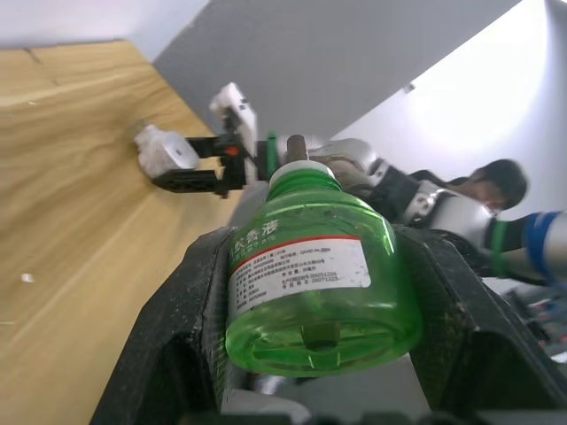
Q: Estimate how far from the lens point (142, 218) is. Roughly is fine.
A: around 36 cm
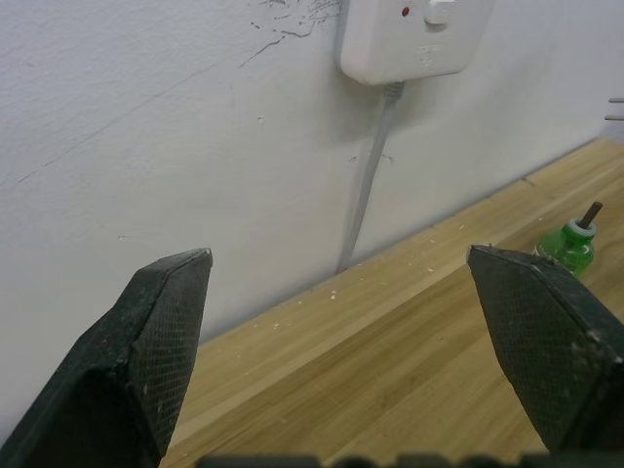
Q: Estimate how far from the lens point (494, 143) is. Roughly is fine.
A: around 40 cm
